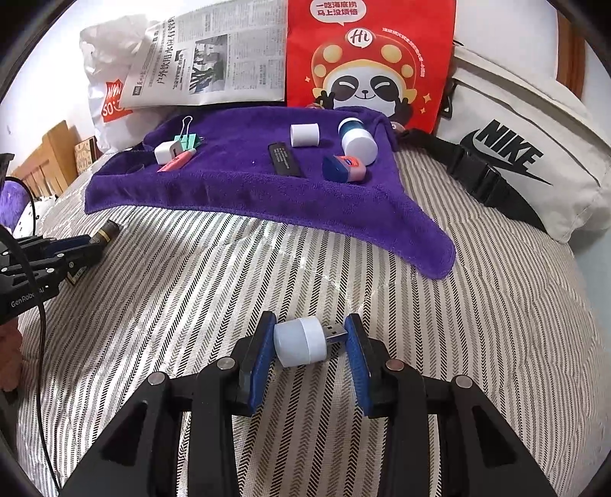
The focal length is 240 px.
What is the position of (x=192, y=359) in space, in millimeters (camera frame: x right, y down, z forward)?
(-65, 55, 109)

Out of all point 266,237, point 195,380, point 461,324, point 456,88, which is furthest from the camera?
point 456,88

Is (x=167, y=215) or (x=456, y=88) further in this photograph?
(x=456, y=88)

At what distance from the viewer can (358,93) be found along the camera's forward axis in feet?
0.859

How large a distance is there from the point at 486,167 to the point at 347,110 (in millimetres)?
198

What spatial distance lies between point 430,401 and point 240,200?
0.564 ft

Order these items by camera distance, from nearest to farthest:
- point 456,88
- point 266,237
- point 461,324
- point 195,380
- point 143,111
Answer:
point 195,380, point 461,324, point 266,237, point 456,88, point 143,111

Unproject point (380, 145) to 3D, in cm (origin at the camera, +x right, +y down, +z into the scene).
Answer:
(7.2, -11.7, 21.5)

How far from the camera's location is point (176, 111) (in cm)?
33.2

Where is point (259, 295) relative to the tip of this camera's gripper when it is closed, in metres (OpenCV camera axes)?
(-0.032, -0.015, 0.010)

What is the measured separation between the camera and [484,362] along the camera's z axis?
107 millimetres

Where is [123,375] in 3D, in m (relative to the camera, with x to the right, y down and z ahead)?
(-0.112, 0.070, 0.094)

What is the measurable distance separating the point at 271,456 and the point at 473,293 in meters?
0.163

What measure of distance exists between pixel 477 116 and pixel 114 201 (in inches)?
18.40

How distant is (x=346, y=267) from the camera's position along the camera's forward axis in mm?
152

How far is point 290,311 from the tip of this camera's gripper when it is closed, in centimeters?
1.5

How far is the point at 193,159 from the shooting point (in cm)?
24.4

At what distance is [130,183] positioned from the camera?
0.173m

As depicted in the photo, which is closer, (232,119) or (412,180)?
(412,180)

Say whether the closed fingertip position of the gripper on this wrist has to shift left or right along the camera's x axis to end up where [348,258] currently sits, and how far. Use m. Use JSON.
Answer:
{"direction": "right", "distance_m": 0.025}

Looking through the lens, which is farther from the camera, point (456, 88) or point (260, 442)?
point (456, 88)

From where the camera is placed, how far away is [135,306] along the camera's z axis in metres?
0.126

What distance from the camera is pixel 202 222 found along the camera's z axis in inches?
7.03

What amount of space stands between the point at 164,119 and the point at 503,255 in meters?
0.550

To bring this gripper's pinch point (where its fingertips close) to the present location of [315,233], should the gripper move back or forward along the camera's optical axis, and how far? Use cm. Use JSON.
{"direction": "forward", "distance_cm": 4.2}

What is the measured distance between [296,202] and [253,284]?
0.063 m

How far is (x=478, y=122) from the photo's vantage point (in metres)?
0.212
